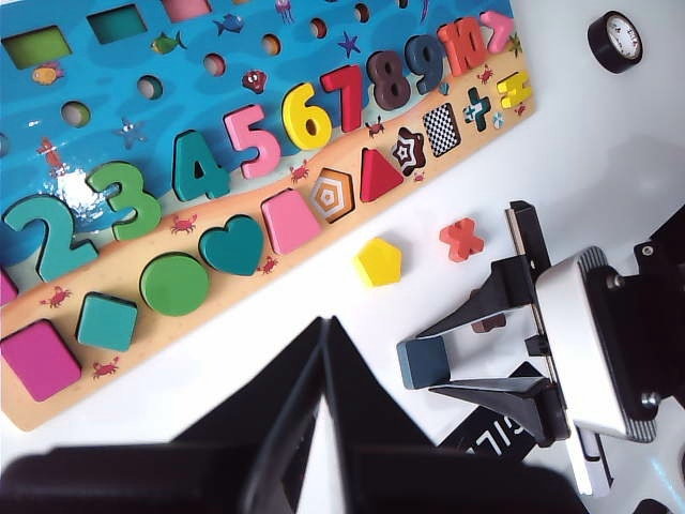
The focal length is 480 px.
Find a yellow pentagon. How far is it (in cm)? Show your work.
Location: (379, 259)
Opposite edges: (377, 238), (377, 285)
Size in the image = 285 - 238 = 47 px
True size ~ 3.3 cm
Depth = focal length * true size / size in the image = 480 * 3.3 / 47 = 33.7 cm
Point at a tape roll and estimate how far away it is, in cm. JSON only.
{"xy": [614, 40], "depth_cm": 51.2}
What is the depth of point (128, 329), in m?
0.253
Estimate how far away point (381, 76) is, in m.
0.328
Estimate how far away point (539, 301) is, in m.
0.203
